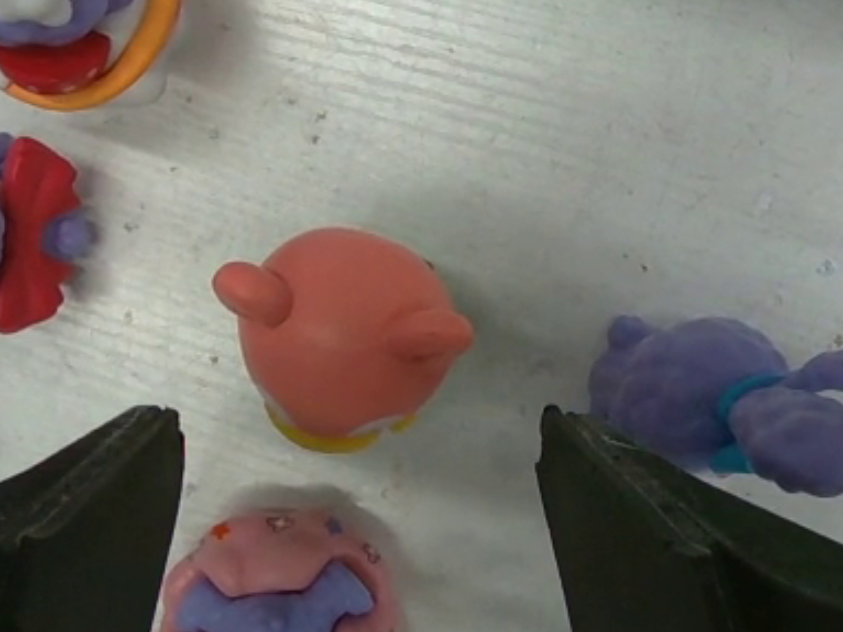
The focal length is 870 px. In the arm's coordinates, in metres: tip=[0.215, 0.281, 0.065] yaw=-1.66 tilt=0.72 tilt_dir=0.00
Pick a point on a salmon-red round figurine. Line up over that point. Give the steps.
Salmon-red round figurine: pixel (355, 333)
Where the gripper would land: (346, 384)
Offset right in the image ≈ 0.002 m
Offset up in the image ≈ 0.009 m
Image right, in the arm's axes = (cos(yaw), sin(yaw)) = (cos(-1.66), sin(-1.66)) = (-0.089, -0.996)
Image up, in the arm's axes = (-sin(yaw), cos(yaw)) = (0.996, -0.089)
Move = offset right × image right + offset up × image up = 0.002 × (-0.089, -0.996) + 0.009 × (0.996, -0.089) = (0.009, -0.003) m
Target = tip + move = (0.215, 0.281) + (0.009, -0.003) = (0.224, 0.278) m
Length of the move = √(0.009² + (-0.003)²) = 0.009 m
Lined up before the move (within 0.02 m)? 0.009 < 0.02, so yes
